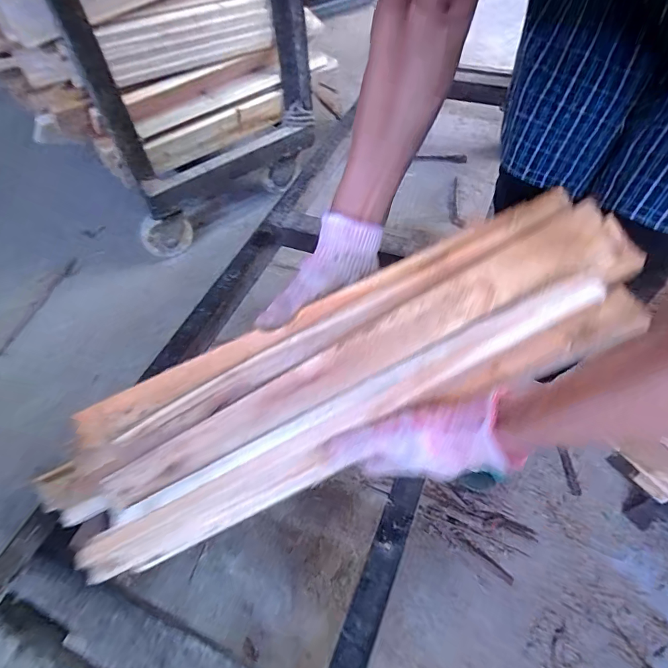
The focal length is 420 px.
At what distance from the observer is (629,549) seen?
2.097 feet

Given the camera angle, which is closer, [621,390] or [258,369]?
[621,390]

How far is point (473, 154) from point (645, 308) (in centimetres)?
95.0

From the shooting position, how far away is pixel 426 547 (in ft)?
2.114

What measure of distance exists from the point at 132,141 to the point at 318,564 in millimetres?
811

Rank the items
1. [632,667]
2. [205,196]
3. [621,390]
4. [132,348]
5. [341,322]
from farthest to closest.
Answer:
1. [205,196]
2. [132,348]
3. [632,667]
4. [341,322]
5. [621,390]

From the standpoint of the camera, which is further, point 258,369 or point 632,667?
point 632,667

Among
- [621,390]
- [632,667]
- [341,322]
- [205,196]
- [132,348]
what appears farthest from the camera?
[205,196]

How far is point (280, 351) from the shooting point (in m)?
0.414

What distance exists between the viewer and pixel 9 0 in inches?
23.95

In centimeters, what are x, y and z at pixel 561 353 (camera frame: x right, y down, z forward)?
(20.2, 1.7, 37.5)

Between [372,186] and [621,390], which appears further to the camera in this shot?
[372,186]

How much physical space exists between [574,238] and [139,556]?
0.490 m

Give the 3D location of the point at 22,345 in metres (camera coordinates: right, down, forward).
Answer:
(-0.667, 0.025, 0.904)

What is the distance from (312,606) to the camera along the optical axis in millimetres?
611

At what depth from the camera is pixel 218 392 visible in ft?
1.371

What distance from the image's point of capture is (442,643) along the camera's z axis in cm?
58.2

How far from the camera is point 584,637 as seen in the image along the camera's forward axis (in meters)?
0.571

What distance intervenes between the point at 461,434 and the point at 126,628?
41.0 centimetres

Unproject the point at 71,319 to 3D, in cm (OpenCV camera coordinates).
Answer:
(-58.6, -3.3, 94.5)

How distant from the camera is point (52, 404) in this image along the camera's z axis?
2.676ft

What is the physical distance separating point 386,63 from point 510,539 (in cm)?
66.2

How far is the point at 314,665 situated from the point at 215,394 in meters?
0.422
